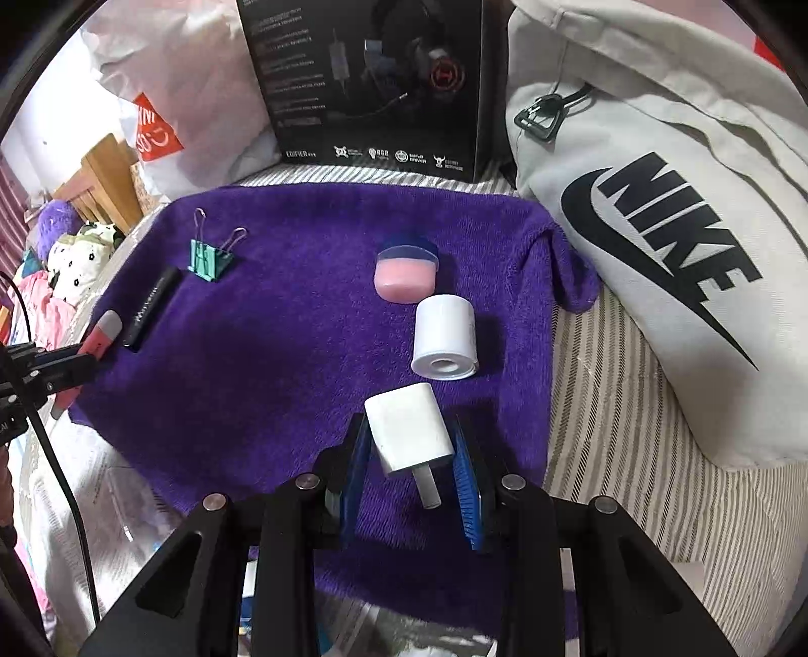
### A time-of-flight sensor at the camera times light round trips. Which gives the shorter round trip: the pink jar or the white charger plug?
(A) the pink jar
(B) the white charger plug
B

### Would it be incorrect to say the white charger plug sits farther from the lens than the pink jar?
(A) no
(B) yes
B

